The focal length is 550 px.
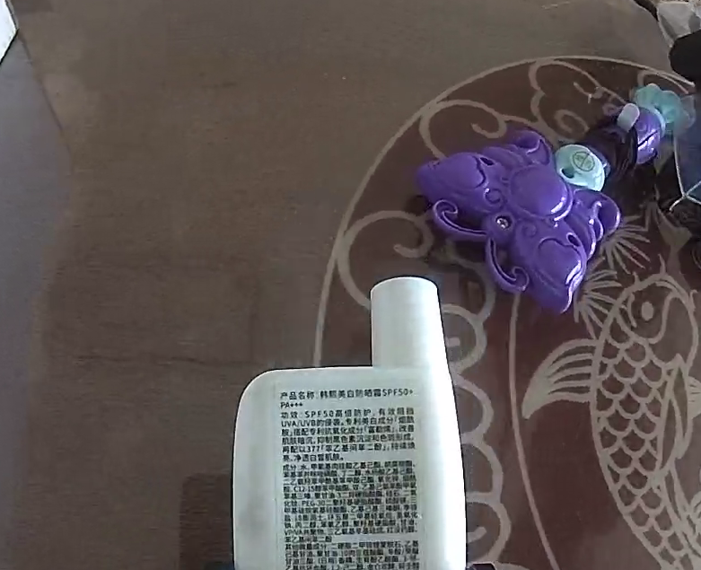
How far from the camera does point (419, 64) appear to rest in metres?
0.205

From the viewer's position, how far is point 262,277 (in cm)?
15.8

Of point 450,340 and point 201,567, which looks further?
point 450,340

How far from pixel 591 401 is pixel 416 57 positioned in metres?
0.144

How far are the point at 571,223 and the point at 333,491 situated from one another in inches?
4.35

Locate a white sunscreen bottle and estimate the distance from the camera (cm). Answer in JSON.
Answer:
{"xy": [350, 532], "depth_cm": 10.2}

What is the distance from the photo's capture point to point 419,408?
0.112m

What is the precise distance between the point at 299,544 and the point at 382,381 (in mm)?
38

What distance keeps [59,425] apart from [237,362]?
0.053 metres

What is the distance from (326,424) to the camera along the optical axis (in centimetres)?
11.1

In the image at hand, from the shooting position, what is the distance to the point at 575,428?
0.506ft

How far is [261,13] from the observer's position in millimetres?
207

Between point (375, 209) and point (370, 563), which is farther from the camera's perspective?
point (375, 209)

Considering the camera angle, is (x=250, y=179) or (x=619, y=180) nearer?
(x=250, y=179)

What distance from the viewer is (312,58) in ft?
0.650

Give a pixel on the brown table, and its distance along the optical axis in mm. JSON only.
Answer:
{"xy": [197, 130], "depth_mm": 177}

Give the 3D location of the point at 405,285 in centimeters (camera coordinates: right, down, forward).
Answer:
(1.2, 0.0, 12.6)

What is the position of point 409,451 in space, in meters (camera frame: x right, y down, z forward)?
(0.012, 0.034, 0.109)

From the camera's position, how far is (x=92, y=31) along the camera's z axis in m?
0.194

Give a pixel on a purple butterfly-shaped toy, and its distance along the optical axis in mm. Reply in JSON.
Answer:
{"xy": [515, 208], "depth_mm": 165}
